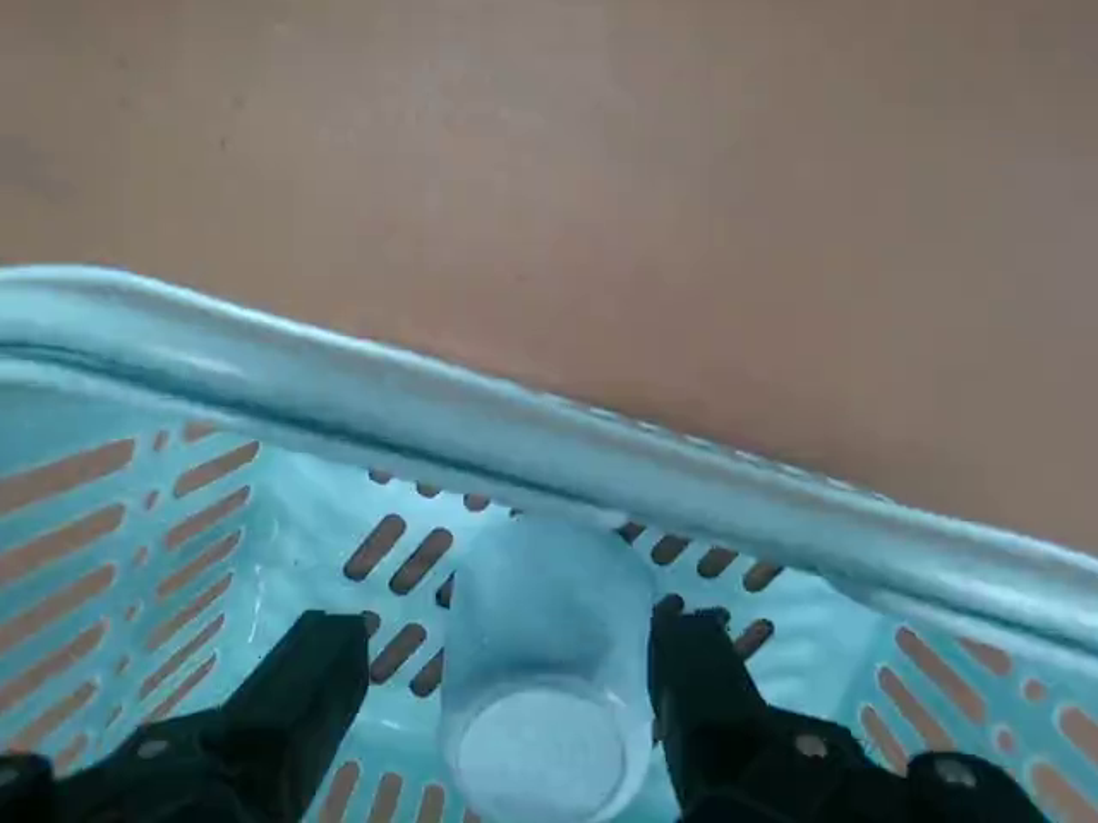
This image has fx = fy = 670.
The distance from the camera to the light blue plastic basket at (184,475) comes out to 19 centimetres.
